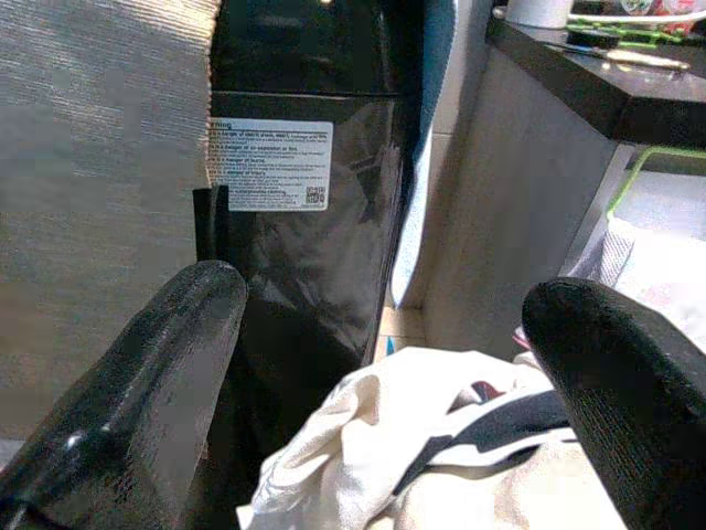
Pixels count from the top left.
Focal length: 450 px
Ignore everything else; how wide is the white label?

~6.1 centimetres

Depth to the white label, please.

~22.2 centimetres

